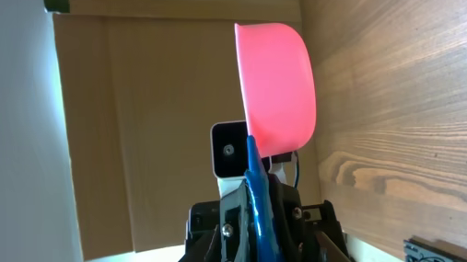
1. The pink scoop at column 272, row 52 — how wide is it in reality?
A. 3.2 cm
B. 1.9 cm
A
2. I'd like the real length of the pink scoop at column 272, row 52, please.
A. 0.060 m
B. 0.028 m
A
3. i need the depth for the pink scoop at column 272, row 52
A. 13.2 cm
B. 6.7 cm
A
